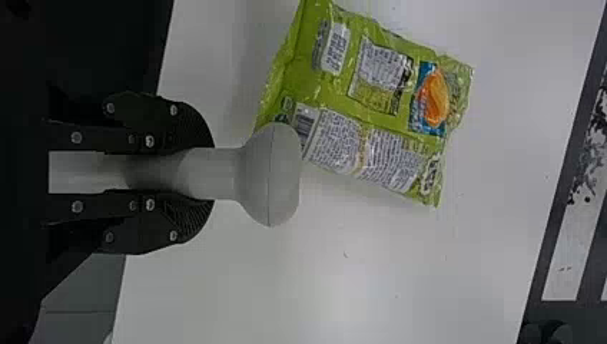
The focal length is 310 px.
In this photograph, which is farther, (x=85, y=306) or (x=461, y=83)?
(x=85, y=306)

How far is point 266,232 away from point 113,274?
914 mm

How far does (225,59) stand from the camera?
0.904ft

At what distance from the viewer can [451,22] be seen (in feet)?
1.23

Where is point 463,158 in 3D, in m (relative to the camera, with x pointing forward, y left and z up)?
(0.412, -0.206, 0.016)

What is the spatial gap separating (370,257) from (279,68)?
0.785ft

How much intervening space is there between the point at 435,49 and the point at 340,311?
0.33m

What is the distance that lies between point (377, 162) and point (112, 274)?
1018mm

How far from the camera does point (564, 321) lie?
2.07 meters

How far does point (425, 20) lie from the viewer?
1.176 feet

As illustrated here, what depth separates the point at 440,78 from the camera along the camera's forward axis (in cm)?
31.5

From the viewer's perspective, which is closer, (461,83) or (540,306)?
(461,83)

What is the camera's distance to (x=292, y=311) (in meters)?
0.34

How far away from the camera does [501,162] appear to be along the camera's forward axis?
0.45 meters

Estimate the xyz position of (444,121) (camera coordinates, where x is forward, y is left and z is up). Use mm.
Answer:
(327, -144, 52)

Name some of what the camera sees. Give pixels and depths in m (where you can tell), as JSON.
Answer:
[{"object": "scanner", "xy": [277, 174]}, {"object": "green bag", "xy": [372, 108], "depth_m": 0.298}]

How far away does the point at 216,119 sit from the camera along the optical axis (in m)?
0.28

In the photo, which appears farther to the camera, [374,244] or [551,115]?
[551,115]
